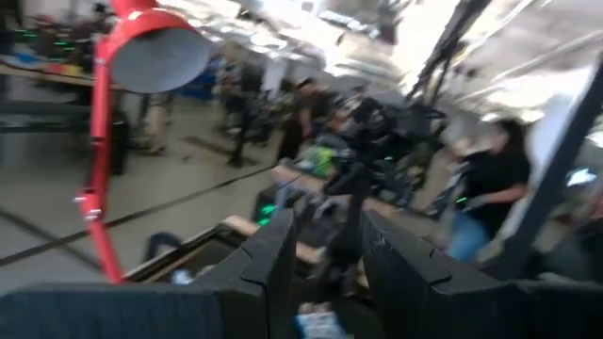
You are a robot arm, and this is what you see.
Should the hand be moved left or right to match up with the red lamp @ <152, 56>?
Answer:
left
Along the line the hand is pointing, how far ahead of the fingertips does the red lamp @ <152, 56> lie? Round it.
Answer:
12 in
